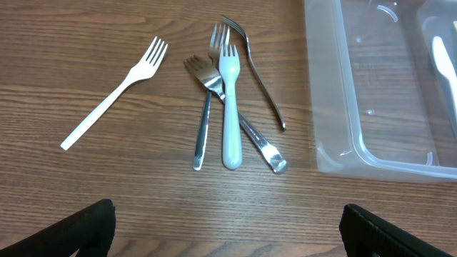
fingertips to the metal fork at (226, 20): 30.6 centimetres.
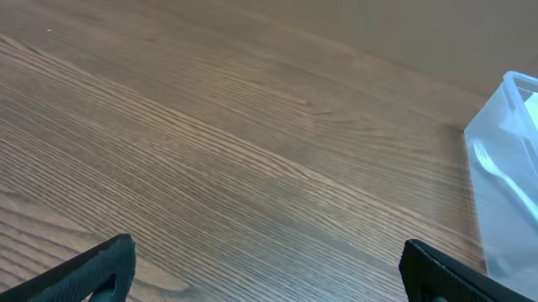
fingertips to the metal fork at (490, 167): 33.8 centimetres.
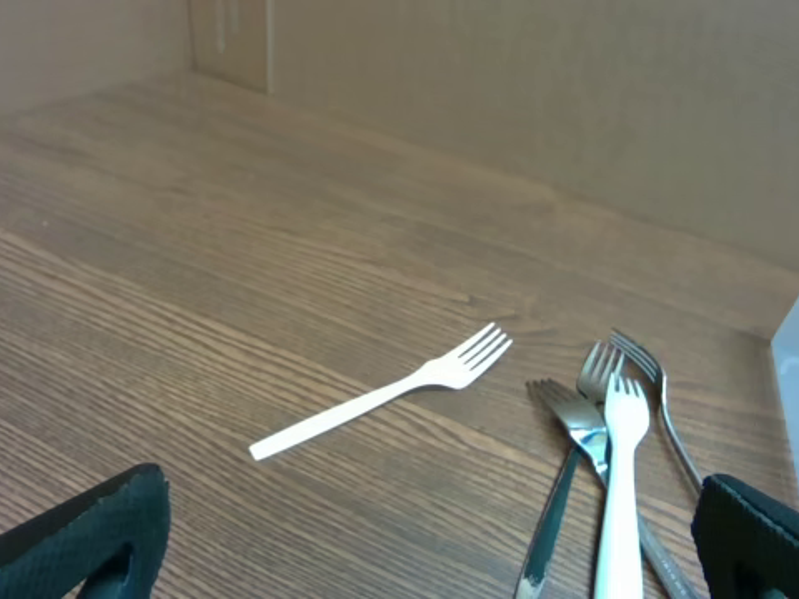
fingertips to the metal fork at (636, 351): 32.9 centimetres.
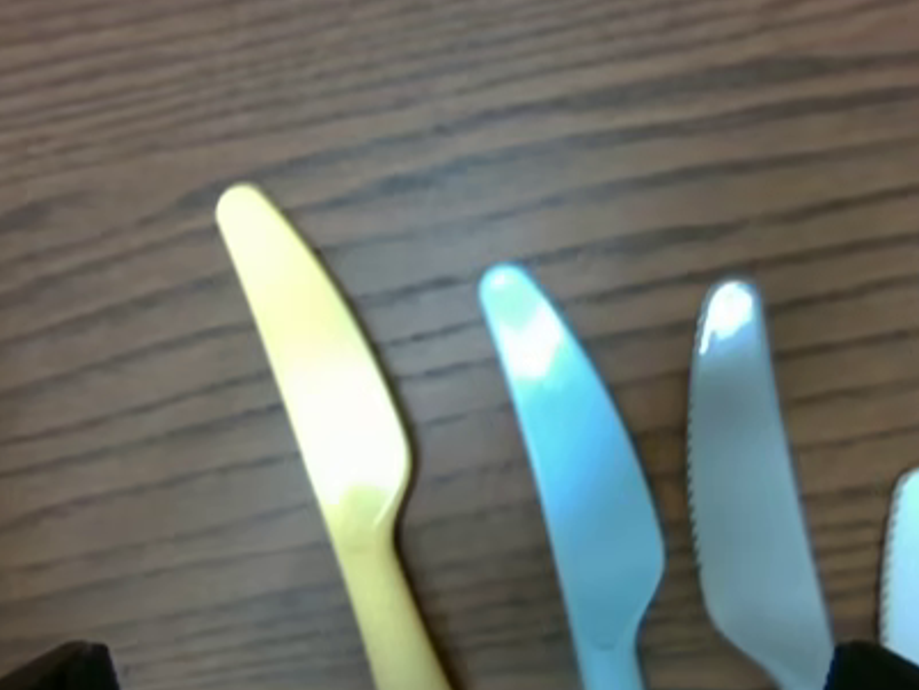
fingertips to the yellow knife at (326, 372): 8.3 centimetres.
